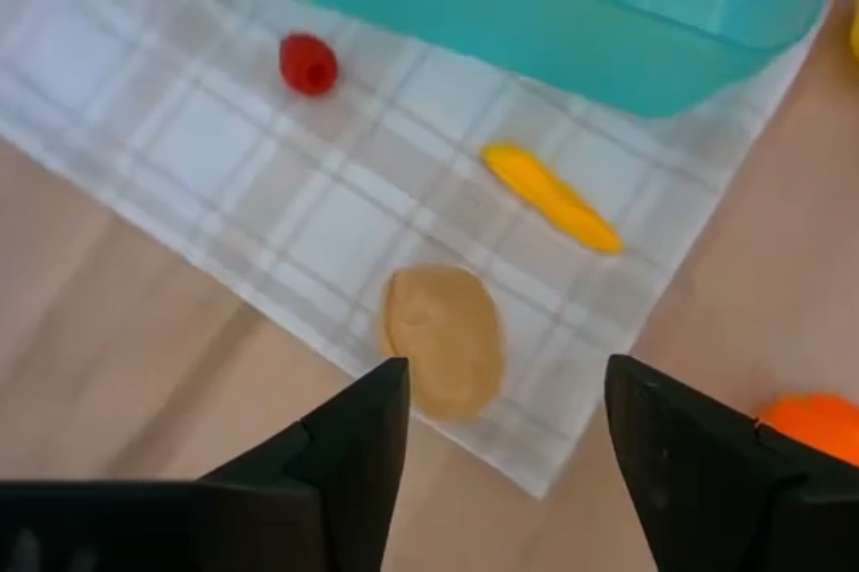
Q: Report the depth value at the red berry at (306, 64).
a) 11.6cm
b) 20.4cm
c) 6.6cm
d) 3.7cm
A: b)
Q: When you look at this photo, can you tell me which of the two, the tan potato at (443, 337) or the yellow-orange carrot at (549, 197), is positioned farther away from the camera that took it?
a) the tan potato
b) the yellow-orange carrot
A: b)
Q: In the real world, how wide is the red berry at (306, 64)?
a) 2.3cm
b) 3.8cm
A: a)
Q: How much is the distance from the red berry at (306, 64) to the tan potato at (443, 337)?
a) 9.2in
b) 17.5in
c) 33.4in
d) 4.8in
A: d)
